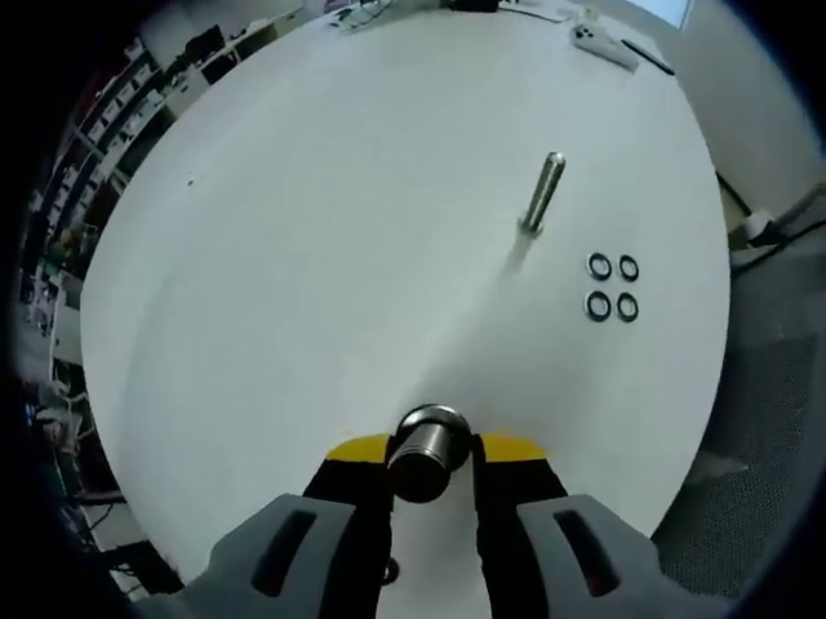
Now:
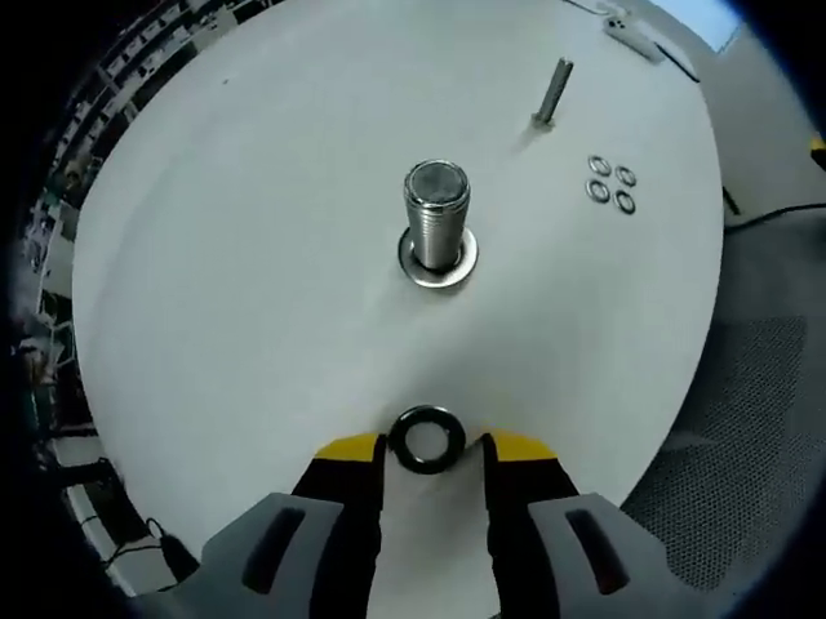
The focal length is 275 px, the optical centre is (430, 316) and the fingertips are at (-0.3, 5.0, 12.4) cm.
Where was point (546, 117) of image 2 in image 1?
[535, 223]
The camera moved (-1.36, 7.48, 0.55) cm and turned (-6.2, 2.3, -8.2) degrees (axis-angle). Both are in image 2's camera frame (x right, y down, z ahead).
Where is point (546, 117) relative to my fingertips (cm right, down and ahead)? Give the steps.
In image 1: (535, 223)
Lens distortion: too large to triangulate
Depth: about 14.3 cm
Right of the camera: about 8.2 cm
Down from the camera: about -14.0 cm
From the fingertips = (right, down, depth) - fingertips = (8.2, -14.0, 14.3) - (-0.3, 5.0, 12.4) = (8.5, -19.0, 1.9) cm
Between the fingers? no
